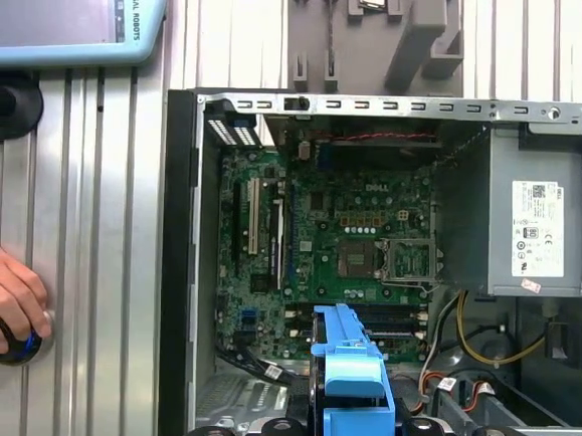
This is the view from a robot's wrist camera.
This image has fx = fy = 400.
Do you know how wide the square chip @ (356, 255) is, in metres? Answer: 0.041 m.
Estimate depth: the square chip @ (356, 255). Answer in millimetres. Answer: 460 mm.
